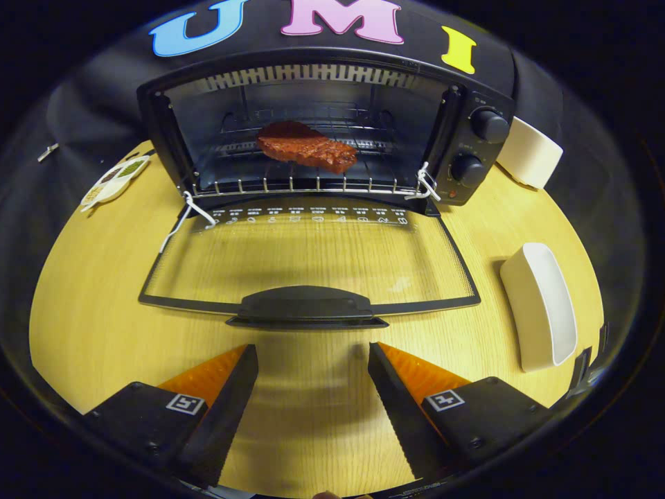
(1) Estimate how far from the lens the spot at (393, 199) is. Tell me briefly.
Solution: The spot at (393, 199) sits 23.5cm from the camera.
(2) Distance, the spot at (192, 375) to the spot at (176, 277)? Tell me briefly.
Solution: The spot at (192, 375) and the spot at (176, 277) are 14.1cm apart.
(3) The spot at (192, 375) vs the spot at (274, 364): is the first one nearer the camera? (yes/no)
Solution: Yes.
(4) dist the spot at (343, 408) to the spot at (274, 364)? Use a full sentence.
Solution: As the crow flies, the spot at (343, 408) to the spot at (274, 364) is 6.7cm.
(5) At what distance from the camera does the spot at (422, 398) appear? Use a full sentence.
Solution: The distance from the camera to the spot at (422, 398) comes out to 7.2cm.
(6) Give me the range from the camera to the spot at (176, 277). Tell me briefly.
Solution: The spot at (176, 277) lies at roughly 18.9cm from the camera.
